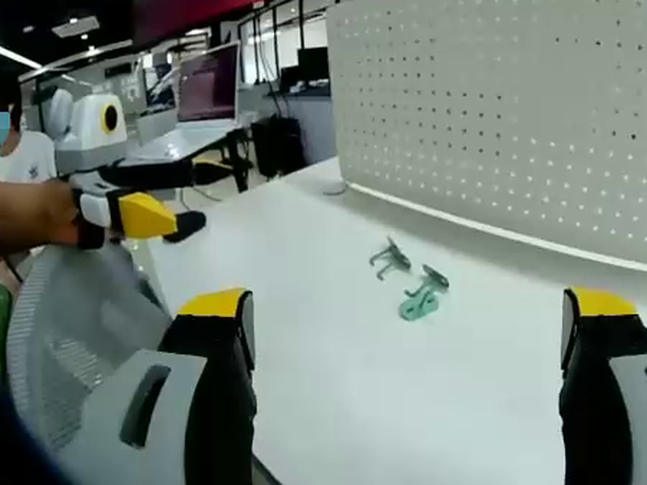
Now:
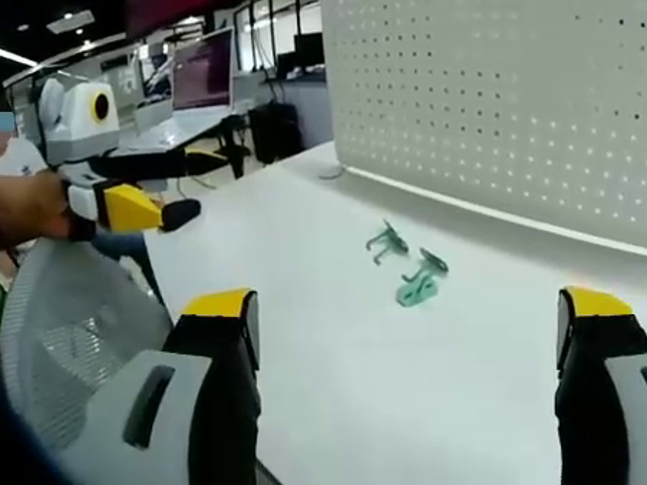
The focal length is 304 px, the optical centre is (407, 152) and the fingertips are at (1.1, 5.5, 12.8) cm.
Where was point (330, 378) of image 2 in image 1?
[333, 389]
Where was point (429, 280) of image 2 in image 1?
[431, 295]
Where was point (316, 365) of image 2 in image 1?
[319, 376]
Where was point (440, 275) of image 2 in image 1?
[441, 291]
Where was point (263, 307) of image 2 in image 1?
[259, 310]
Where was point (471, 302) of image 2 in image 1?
[473, 316]
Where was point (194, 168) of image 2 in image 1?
[201, 178]
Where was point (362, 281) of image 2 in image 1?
[365, 297]
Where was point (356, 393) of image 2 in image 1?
[358, 404]
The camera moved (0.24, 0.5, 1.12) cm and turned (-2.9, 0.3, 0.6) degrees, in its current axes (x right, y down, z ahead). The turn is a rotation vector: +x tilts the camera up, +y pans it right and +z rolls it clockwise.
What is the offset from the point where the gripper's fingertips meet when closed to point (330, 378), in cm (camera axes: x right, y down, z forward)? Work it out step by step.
In image 1: (333, 389)
Lens distortion: too large to triangulate
Depth ≈ 20.3 cm
Right of the camera ≈ -6.6 cm
Down from the camera ≈ 19.4 cm
From the fingertips = (right, down, depth) − fingertips = (-6.6, 19.4, 20.3) − (1.1, 5.5, 12.8) = (-7.7, 13.9, 7.5) cm
Is that point where the fingertips would close? no
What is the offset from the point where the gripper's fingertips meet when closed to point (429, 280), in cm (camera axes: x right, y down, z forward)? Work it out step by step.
In image 1: (431, 295)
Lens distortion: small
Without the rotation = (431, 295) rotated by (2.9, -0.3, -0.6) degrees = (430, 276)
Disparity in y = 276 − 280 = -4 px, too small to triangulate
Depth ≈ 31.1 cm
Right of the camera ≈ 2.4 cm
Down from the camera ≈ 14.0 cm
From the fingertips = (right, down, depth) − fingertips = (2.4, 14.0, 31.1) − (1.1, 5.5, 12.8) = (1.3, 8.5, 18.3) cm
Is that point where the fingertips would close? no
